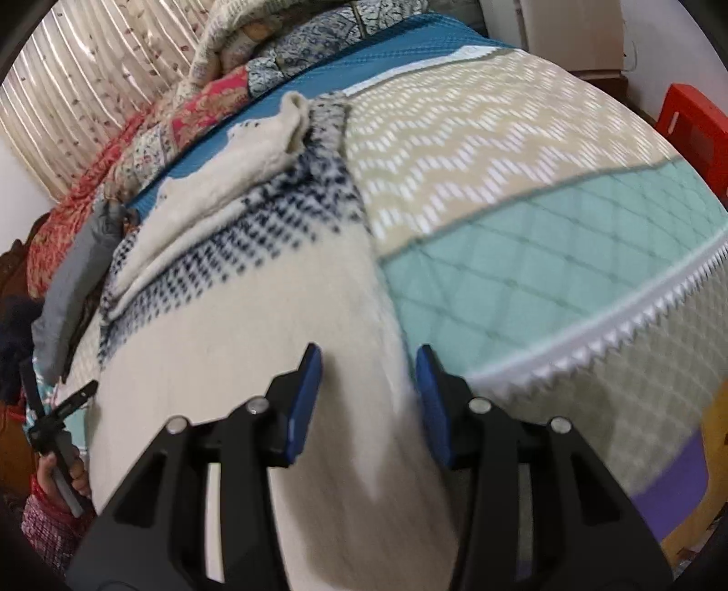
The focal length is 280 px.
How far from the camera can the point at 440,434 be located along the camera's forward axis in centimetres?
7.4

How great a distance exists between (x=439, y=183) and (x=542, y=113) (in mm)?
133

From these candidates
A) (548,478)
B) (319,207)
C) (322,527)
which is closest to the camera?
(548,478)

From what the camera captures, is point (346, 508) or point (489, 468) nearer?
point (489, 468)

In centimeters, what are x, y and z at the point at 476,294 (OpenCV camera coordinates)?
(5.2, 0.3, 12.7)

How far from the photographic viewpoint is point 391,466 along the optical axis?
9.7 centimetres

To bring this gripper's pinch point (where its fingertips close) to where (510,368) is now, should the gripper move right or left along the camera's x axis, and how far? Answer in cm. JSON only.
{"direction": "right", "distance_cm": 6.0}

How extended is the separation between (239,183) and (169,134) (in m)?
0.627

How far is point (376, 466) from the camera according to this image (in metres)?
0.099

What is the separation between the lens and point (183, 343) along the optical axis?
183mm

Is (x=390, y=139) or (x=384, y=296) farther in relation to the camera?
(x=390, y=139)

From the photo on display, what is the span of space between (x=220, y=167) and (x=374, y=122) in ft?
0.615

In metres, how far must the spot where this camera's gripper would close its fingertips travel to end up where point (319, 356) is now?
0.026

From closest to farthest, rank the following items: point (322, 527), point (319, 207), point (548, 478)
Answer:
point (548, 478)
point (322, 527)
point (319, 207)

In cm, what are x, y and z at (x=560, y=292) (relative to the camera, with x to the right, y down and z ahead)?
(9.2, 0.2, 11.1)

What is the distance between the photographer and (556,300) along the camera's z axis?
110mm

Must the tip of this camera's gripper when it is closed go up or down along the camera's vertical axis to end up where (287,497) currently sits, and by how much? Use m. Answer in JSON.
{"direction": "down", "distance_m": 0.064}

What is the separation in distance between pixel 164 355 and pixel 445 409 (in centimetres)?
22.4

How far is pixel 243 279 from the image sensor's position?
187 mm

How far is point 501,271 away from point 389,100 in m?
0.256

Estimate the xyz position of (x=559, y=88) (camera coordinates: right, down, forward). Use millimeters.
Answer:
(210, -219, 191)

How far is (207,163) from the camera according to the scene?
0.330 meters

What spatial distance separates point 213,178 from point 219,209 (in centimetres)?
6.2

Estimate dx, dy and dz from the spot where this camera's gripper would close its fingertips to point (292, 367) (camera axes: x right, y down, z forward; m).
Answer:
(-0.039, 0.004, 0.008)

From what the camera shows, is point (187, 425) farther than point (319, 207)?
No

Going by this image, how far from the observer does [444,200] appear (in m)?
0.162

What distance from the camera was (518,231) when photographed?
133 mm
